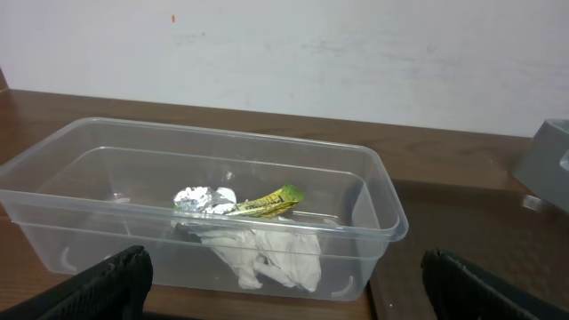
(1) Tell me how much farther the gripper must advance to line up with the brown tray located at 499,227. [m] No need to be exact. Number only.
Solution: 0.22
(2) Relative to the hand, does the brown tray located at 499,227 fall on the left or right?
Solution: right
